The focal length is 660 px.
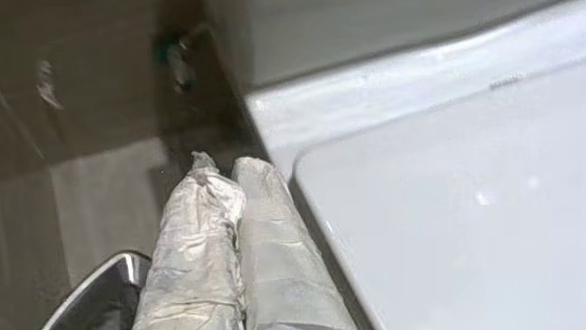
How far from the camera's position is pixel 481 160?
0.51m

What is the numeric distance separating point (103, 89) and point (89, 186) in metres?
0.18

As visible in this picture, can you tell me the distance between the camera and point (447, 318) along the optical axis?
1.489 feet

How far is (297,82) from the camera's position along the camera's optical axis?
22.16 inches

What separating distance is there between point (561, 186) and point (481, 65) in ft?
0.40

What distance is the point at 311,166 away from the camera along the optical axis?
502mm

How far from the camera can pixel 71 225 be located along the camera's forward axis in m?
0.97

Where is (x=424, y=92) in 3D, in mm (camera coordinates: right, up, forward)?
(100, 56, 559)

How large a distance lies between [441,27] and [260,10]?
167mm

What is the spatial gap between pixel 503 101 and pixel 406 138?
0.261 feet

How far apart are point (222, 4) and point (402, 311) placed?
0.25m

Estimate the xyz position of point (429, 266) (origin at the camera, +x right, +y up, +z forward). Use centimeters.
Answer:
(9.0, -7.0, 46.9)

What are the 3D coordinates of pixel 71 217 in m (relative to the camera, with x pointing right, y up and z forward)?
(-0.341, -0.079, 0.977)

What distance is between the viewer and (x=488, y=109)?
1.729 feet

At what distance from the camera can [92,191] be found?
1.00 meters

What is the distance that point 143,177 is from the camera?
3.330ft

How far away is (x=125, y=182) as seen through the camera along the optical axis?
101.0cm
